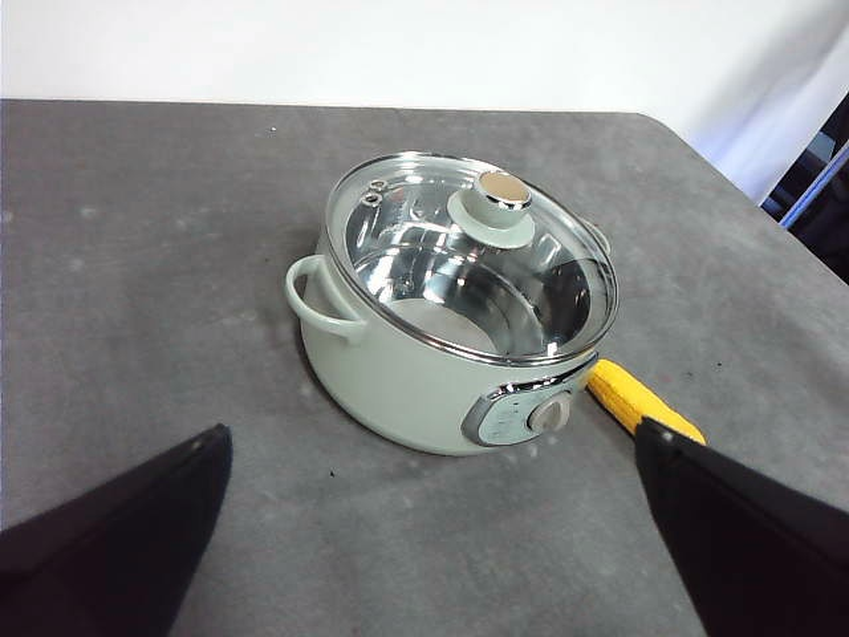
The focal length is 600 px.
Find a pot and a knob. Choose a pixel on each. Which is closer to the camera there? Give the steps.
Pot: at (455, 308), depth: about 59.8 cm
Knob: at (549, 417), depth: about 44.0 cm
Depths: 44.0 < 59.8
Answer: knob
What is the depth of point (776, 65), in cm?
123.0
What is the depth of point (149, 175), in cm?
62.8
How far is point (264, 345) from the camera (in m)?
0.520
